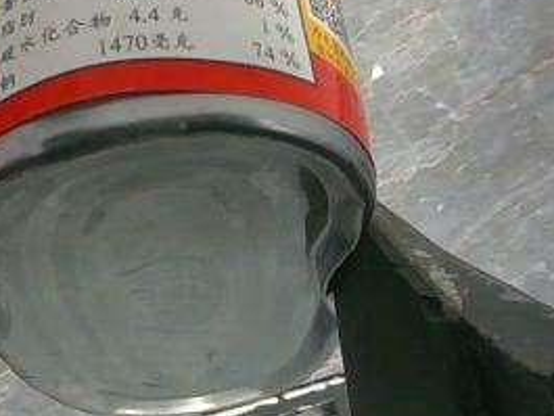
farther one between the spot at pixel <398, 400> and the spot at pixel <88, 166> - the spot at pixel <398, 400>
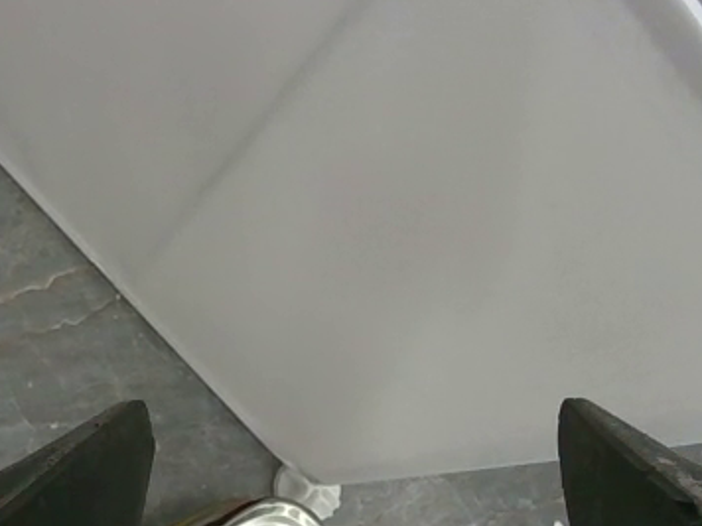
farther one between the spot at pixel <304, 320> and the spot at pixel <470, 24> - the spot at pixel <304, 320>
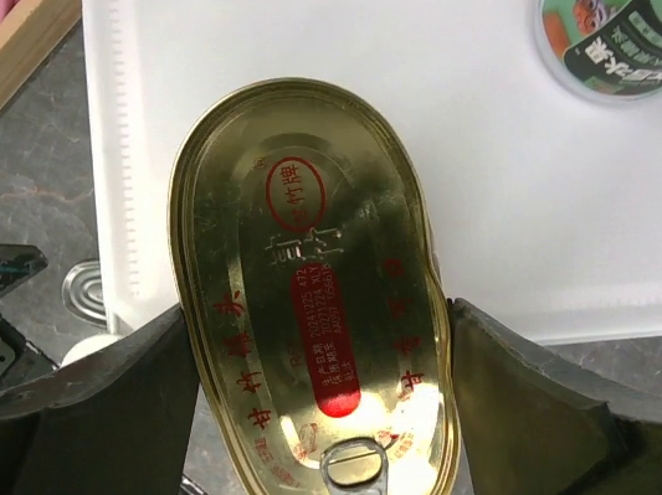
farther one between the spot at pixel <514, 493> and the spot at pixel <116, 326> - the spot at pixel <116, 326>
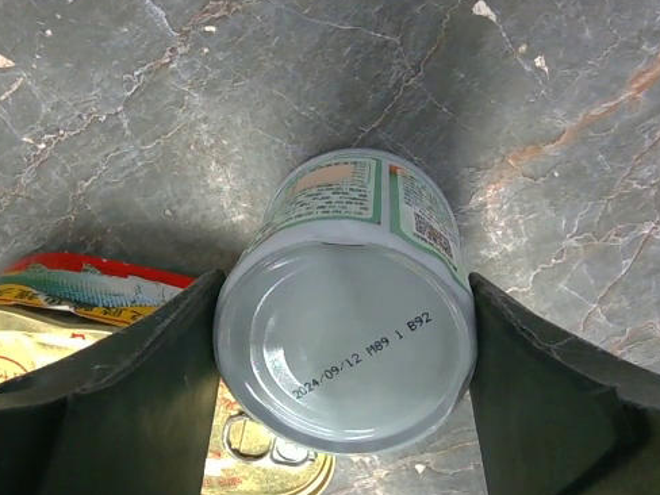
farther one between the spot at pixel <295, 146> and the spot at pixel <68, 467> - the spot at pixel <295, 146>
